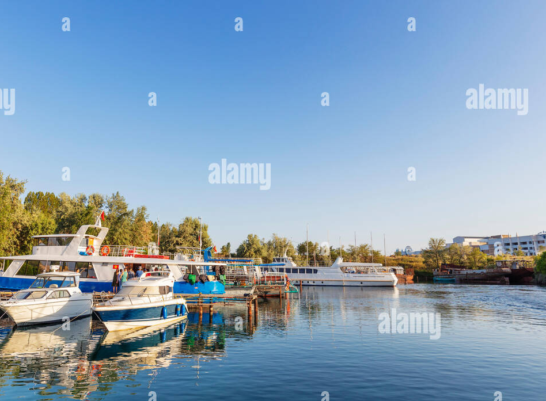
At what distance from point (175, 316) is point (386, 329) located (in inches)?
685

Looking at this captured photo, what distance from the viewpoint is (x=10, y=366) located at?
16.1 m

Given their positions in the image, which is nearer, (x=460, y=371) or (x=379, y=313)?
(x=460, y=371)

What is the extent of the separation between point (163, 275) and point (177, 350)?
1166 cm

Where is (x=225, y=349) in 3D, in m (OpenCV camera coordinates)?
(-3.02, 9.26, 21.70)

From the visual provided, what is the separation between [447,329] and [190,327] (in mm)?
20885

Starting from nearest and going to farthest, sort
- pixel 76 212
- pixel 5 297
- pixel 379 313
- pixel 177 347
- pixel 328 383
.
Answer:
pixel 328 383, pixel 177 347, pixel 5 297, pixel 379 313, pixel 76 212

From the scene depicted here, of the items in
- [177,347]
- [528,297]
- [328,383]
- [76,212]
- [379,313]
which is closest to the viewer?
[328,383]

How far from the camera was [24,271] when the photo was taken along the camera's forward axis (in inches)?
1692

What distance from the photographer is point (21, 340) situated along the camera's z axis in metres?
21.6

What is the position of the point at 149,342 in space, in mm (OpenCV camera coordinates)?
(-8250, 9418, 22751)

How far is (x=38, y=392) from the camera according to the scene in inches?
517

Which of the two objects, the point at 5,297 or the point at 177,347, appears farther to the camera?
the point at 5,297

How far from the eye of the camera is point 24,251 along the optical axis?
5575cm

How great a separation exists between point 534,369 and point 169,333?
2192cm

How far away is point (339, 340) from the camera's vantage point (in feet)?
82.1

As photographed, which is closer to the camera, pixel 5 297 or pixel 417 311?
pixel 5 297

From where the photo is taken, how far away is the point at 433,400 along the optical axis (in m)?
14.1

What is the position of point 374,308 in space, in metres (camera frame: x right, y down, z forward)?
(11.84, 12.99, 43.67)

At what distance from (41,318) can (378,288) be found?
6722 cm

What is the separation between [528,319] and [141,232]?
218ft

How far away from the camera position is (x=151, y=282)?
28126 mm

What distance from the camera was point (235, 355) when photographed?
797 inches
